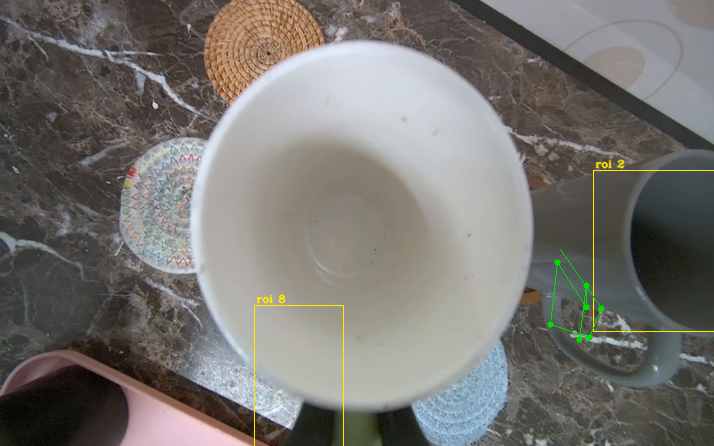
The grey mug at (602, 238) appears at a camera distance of 121 millimetres.
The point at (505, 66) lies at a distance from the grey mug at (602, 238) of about 195 millimetres.
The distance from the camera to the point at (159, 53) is 220 millimetres.
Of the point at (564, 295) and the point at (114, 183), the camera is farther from the point at (114, 183).
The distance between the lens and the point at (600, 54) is 258 millimetres.
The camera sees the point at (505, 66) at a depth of 244 millimetres.
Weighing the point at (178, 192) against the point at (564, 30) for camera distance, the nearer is the point at (178, 192).
